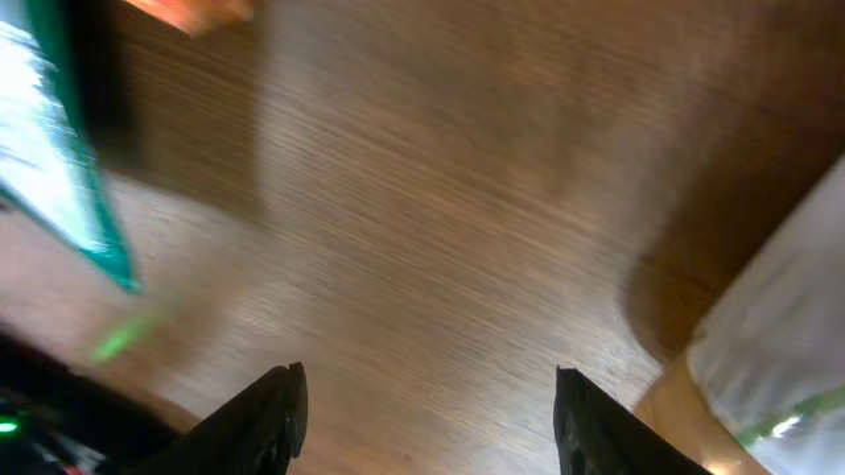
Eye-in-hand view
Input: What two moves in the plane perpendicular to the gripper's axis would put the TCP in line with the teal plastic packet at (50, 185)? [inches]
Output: In gripper coordinates, pointing the fingers straight at the teal plastic packet at (50, 185) calls for a shift of 4.3 inches left and 1.3 inches up.
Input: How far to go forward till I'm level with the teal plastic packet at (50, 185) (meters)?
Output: For the fingertips to be even with the teal plastic packet at (50, 185), the arm must advance 0.047 meters.
